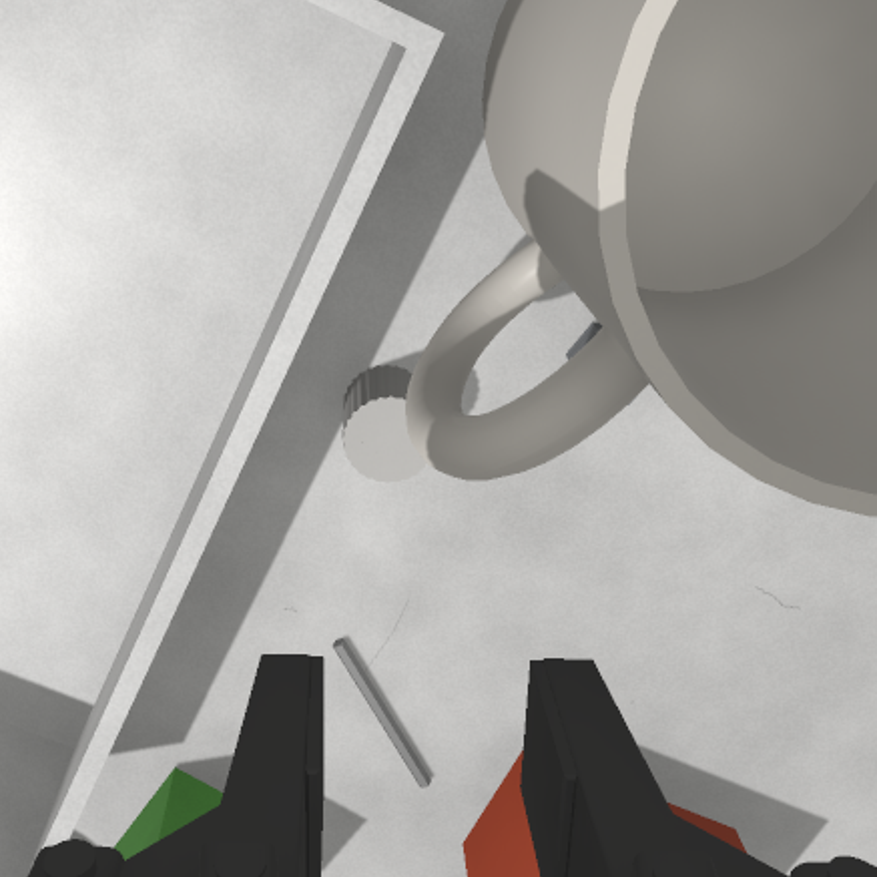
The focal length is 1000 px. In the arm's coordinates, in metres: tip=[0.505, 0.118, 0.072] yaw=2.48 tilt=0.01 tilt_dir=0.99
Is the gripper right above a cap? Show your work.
Cap: pixel (380, 426)
Spot straight below the gripper: (392, 430)
Offset right in the image ≈ -0.003 m
Offset up in the image ≈ 0.000 m
Image right, in the arm's axes = (cos(yaw), sin(yaw)) = (cos(2.48), sin(2.48)) = (-0.789, 0.614)
Image up, in the arm's axes = (-sin(yaw), cos(yaw)) = (-0.614, -0.789)
Move = offset right * image right + offset up * image up = -0.003 * (-0.789, 0.614) + 0.000 * (-0.614, -0.789) = (0.002, -0.002) m
Goal = tip + move = (0.505, 0.118) + (0.002, -0.002) = (0.507, 0.116) m
Distance to move = sqrt(0.002^2 + (-0.002)^2) = 0.003 m
Lined up (within 0.02 m)? 0.003 < 0.02, so yes
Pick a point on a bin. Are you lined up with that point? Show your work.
Bin: pixel (13, 310)
Spot straight below the gripper: (392, 430)
Offset right in the image ≈ -0.085 m
Offset up in the image ≈ 0.021 m
Image right, in the arm's axes = (cos(yaw), sin(yaw)) = (cos(2.48), sin(2.48)) = (-0.789, 0.614)
Image up, in the arm's axes = (-sin(yaw), cos(yaw)) = (-0.614, -0.789)
Move = offset right * image right + offset up * image up = -0.085 * (-0.789, 0.614) + 0.021 * (-0.614, -0.789) = (0.054, -0.069) m
Goal = tip + move = (0.505, 0.118) + (0.054, -0.069) = (0.559, 0.049) m
Distance to move = sqrt(0.054^2 + (-0.069)^2) = 0.088 m
Lined up (within 0.02 m)? 0.088 >= 0.02, so no
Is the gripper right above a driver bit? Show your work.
Driver bit: pixel (382, 713)
Spot straight below the gripper: (392, 430)
Offset right in the image ≈ 0.000 m
Offset up in the image ≈ -0.088 m
Image right, in the arm's axes = (cos(yaw), sin(yaw)) = (cos(2.48), sin(2.48)) = (-0.789, 0.614)
Image up, in the arm's axes = (-sin(yaw), cos(yaw)) = (-0.614, -0.789)
Move = offset right * image right + offset up * image up = 0.000 * (-0.789, 0.614) + (-0.088) * (-0.614, -0.789) = (0.054, 0.069) m
Goal = tip + move = (0.505, 0.118) + (0.054, 0.069) = (0.559, 0.187) m
Distance to move = sqrt(0.054^2 + 0.069^2) = 0.088 m
Lined up (within 0.02 m)? 0.088 >= 0.02, so no
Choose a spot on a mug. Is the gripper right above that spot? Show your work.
Mug: pixel (703, 167)
Spot straight below the gripper: (392, 430)
Offset right in the image ≈ 0.064 m
Offset up in the image ≈ 0.053 m
Image right, in the arm's axes = (cos(yaw), sin(yaw)) = (cos(2.48), sin(2.48)) = (-0.789, 0.614)
Image up, in the arm's axes = (-sin(yaw), cos(yaw)) = (-0.614, -0.789)
Move = offset right * image right + offset up * image up = 0.064 * (-0.789, 0.614) + 0.053 * (-0.614, -0.789) = (-0.083, -0.003) m
Goal = tip + move = (0.505, 0.118) + (-0.083, -0.003) = (0.422, 0.115) m
Distance to move = sqrt((-0.083)^2 + (-0.003)^2) = 0.083 m
Lined up (within 0.02 m)? 0.083 >= 0.02, so no
